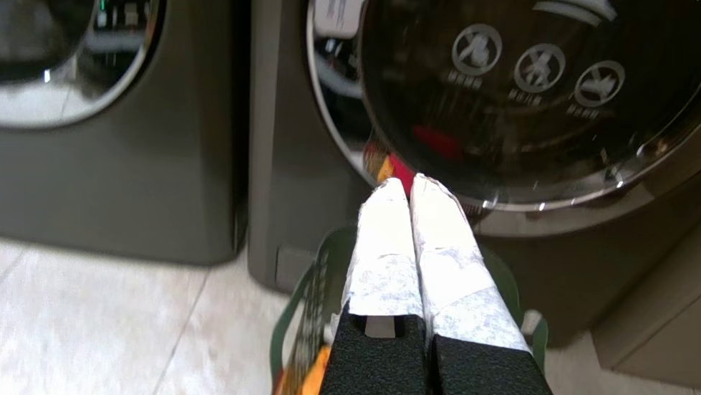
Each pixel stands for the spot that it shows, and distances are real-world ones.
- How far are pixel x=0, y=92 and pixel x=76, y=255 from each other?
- 34.9 cm
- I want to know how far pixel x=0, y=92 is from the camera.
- 64.3 cm
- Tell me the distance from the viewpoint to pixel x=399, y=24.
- 50.6 cm
